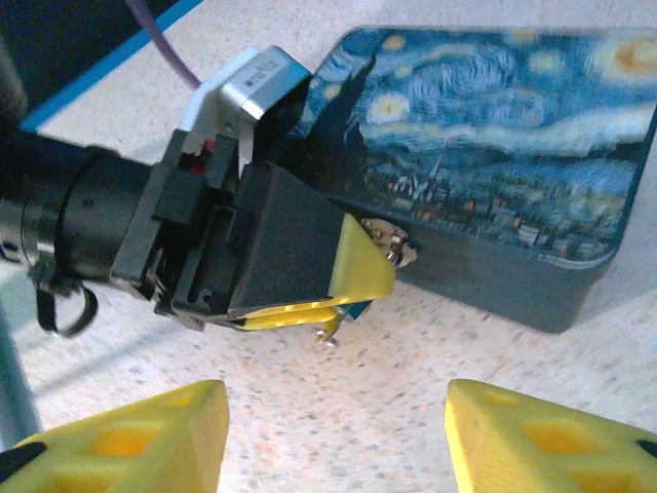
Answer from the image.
[request] Compare the key at pixel (394,247) and the printed case at pixel (493,153): which is nearer the fingertips?
[reply] key
[request] How far apart sideways are the gripper tips and the padlock at pixel (349,306), and in what direction in centimeters? Digits only. Count right as positive.
[reply] 0.7
[request] How far ahead along the tool axis is the padlock at pixel (349,306) from the TCP in centimeters? Digits only.
[reply] 7.8
